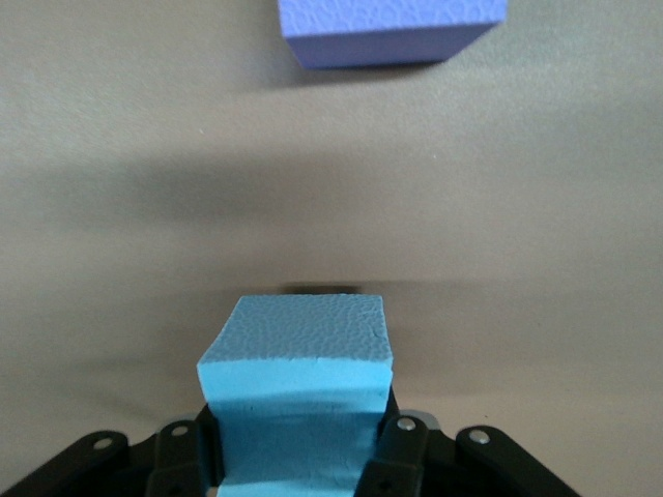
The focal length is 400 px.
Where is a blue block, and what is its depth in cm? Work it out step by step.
Pixel: (295, 370)
Opposite edges: (204, 396), (387, 396)
Size in pixels = 387 − 204 = 183 px
Physical size ≈ 5.6 cm
Distance from the camera = focal length × physical size ÷ size in pixels = 400 × 5.6 ÷ 183 = 12.2 cm
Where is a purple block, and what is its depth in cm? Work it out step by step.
Pixel: (329, 33)
Opposite edges: (283, 34), (482, 34)
Size in pixels = 482 − 283 = 199 px
Physical size ≈ 5.6 cm
Distance from the camera = focal length × physical size ÷ size in pixels = 400 × 5.6 ÷ 199 = 11.3 cm
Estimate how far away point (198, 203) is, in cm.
18.2
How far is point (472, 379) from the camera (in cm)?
20.2
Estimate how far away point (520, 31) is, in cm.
15.8
